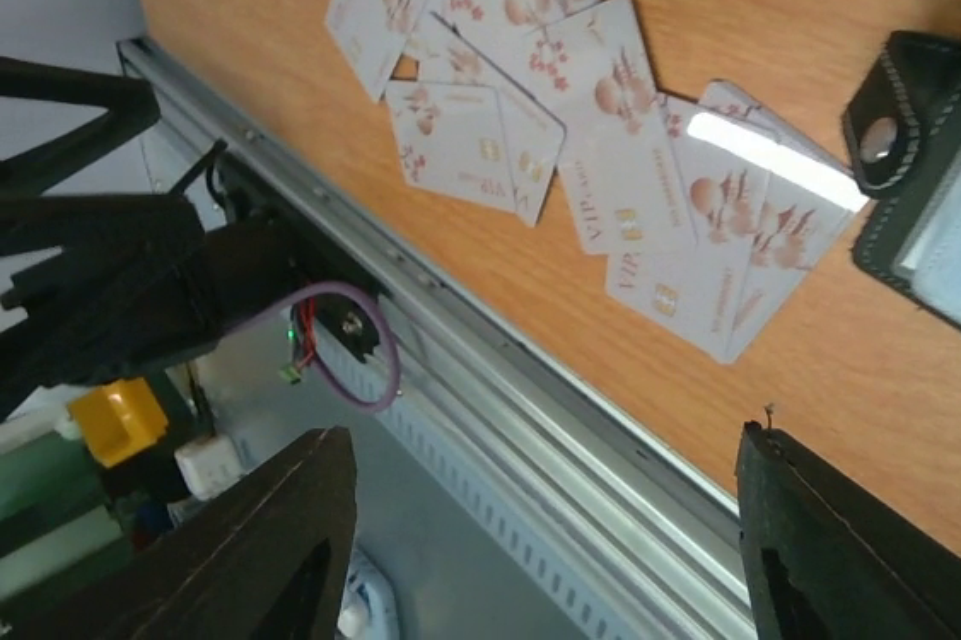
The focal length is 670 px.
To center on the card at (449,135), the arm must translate left.
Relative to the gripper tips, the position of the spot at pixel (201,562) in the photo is lower.
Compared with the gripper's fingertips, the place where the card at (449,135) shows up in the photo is higher.
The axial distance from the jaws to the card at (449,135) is 8.5 inches.
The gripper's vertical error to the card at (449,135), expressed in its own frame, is 0.9 inches down.
